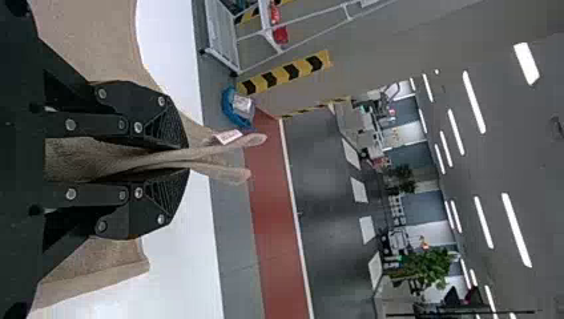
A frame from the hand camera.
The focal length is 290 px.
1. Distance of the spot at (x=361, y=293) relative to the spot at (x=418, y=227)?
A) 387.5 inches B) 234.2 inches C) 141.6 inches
A) 387.5 inches
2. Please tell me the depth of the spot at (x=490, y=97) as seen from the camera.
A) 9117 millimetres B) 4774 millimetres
B) 4774 millimetres
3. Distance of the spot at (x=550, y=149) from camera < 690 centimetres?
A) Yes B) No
A) Yes
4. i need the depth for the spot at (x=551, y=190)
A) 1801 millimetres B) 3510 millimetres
B) 3510 millimetres
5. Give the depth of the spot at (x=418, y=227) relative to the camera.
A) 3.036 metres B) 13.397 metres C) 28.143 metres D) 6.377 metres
B) 13.397 metres
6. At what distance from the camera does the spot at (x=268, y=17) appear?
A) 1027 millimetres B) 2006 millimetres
B) 2006 millimetres
